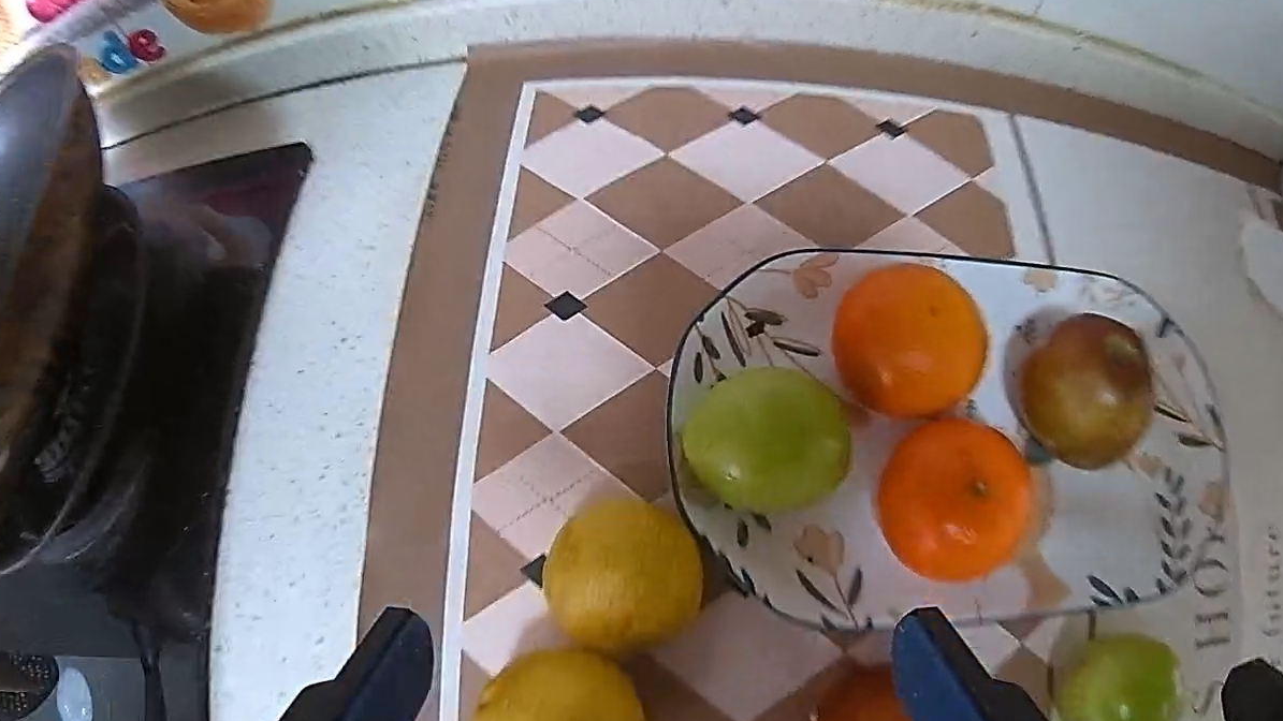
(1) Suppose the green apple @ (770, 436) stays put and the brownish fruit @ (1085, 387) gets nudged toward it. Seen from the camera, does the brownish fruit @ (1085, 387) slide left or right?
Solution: left
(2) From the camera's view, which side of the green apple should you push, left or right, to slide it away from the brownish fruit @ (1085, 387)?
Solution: right
